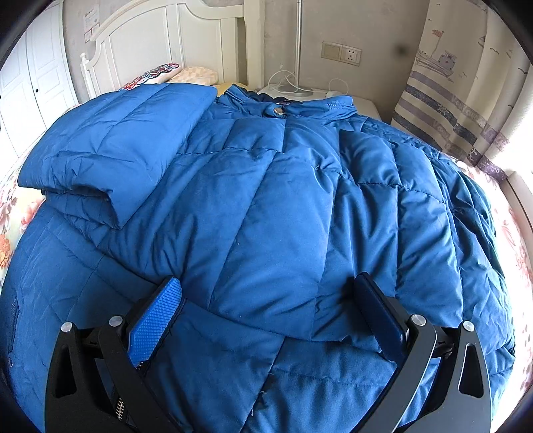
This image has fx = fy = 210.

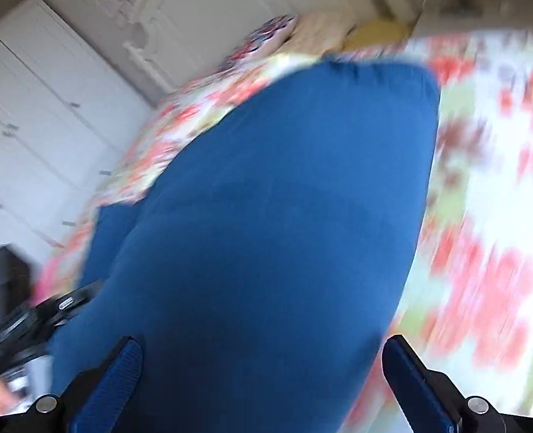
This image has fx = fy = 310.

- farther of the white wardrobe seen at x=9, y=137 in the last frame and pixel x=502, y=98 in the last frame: the white wardrobe seen at x=9, y=137 in the last frame
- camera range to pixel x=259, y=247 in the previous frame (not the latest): 11 centimeters
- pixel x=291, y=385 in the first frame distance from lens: 7 centimeters
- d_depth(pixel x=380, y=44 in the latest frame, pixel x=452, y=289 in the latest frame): 63 centimeters
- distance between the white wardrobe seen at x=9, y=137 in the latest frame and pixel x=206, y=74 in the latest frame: 136 centimeters
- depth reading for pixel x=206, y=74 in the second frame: 161 centimeters
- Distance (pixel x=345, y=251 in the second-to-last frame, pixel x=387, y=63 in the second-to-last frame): 97 centimeters
